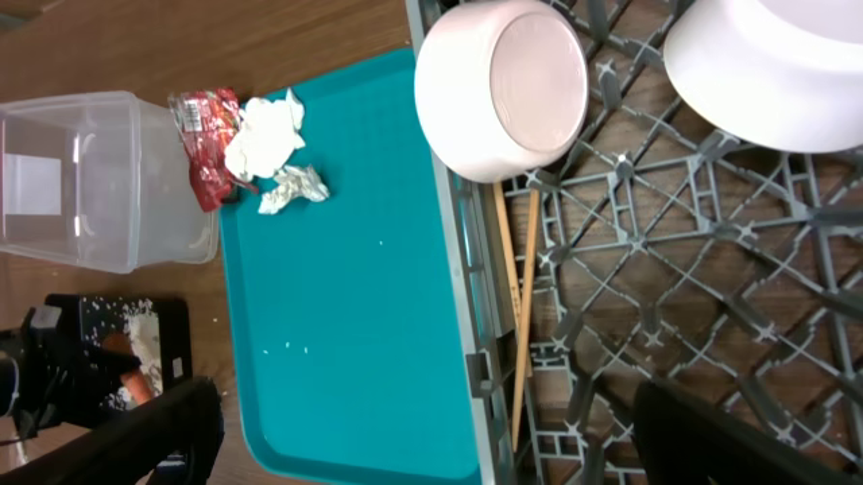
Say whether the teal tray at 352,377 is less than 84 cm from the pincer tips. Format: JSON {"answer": true}
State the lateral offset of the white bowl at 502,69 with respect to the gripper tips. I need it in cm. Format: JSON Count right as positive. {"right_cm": 4.0}
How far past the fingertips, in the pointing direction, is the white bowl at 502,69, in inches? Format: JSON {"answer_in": 7.4}
